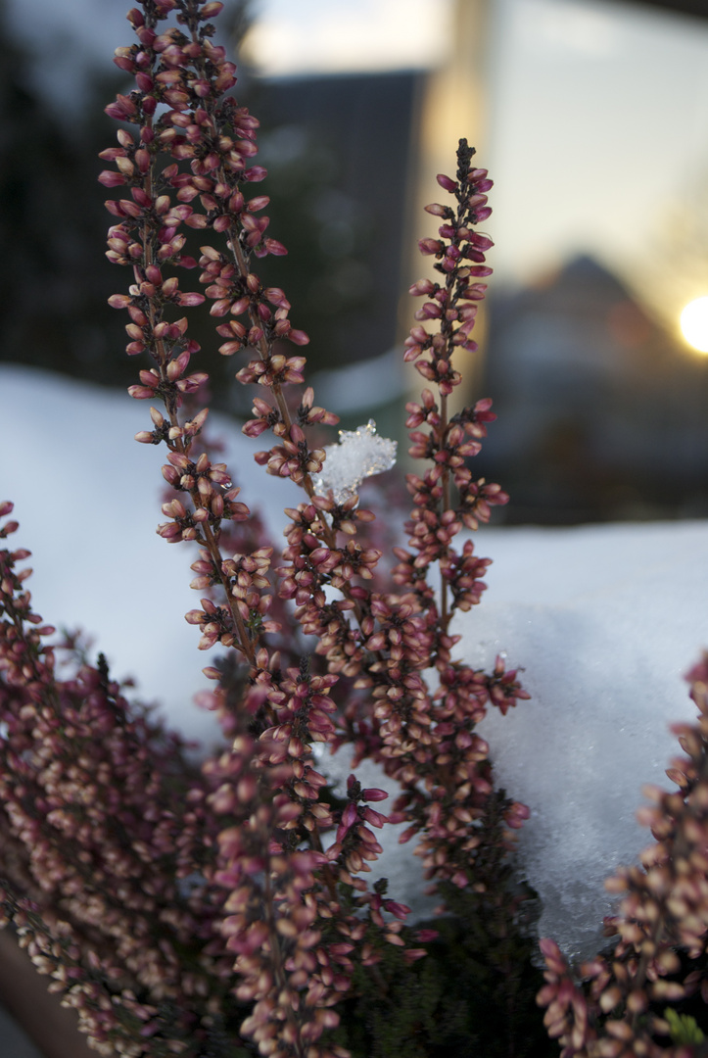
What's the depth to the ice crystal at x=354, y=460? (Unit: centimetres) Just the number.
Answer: 13.4
